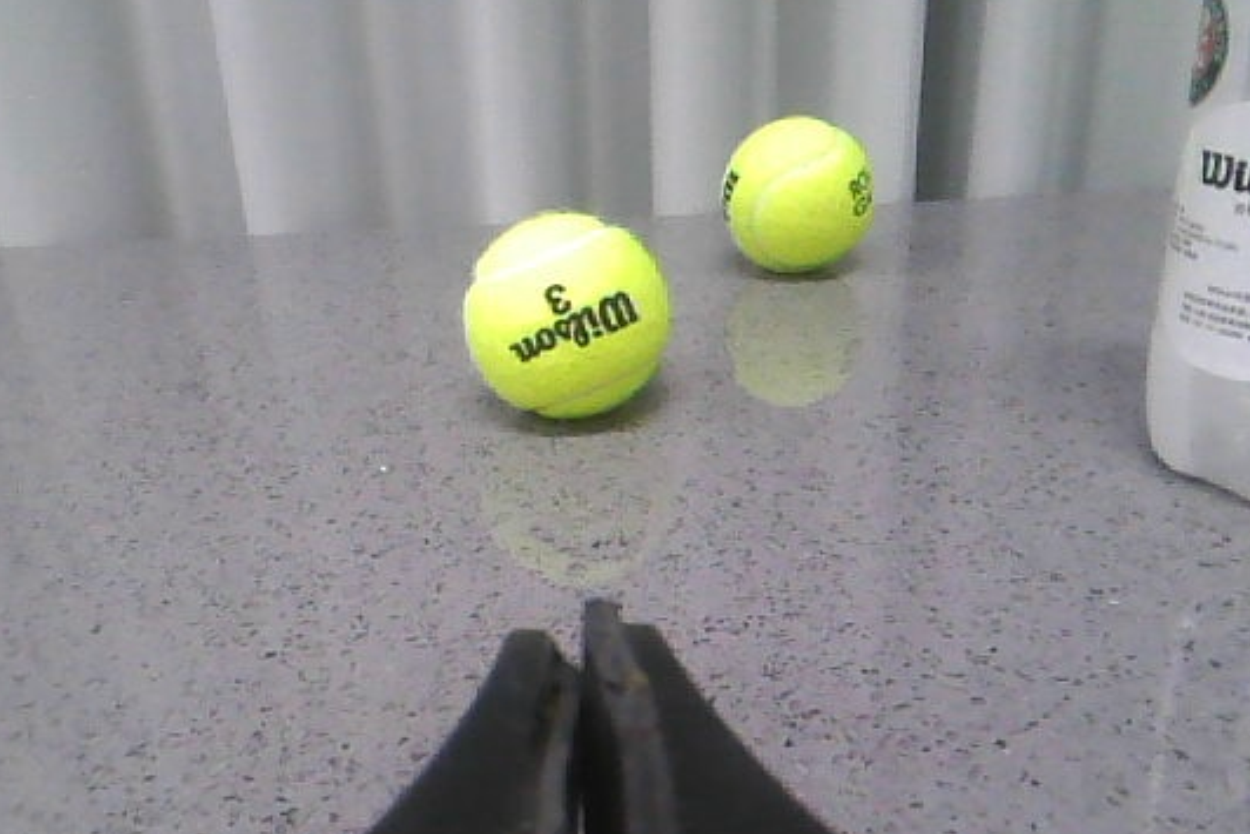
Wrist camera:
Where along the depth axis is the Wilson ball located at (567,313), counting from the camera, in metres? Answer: 0.352
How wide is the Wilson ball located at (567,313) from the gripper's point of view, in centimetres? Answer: 6.6
